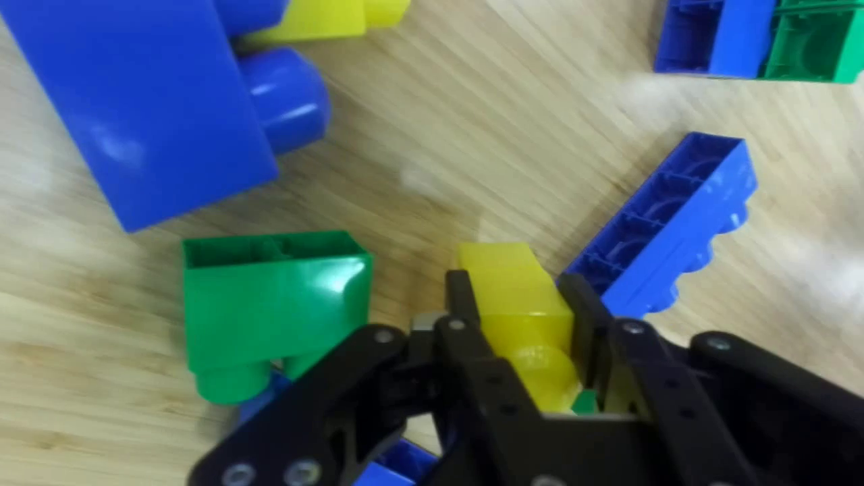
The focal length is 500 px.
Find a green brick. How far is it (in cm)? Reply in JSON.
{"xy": [277, 304], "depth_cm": 16.7}
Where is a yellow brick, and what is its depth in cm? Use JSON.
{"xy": [516, 297], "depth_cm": 15.4}
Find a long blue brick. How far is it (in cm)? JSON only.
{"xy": [675, 223], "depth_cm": 25.0}
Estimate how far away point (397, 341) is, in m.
0.117
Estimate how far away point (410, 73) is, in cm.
19.6
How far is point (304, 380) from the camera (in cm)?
10.2
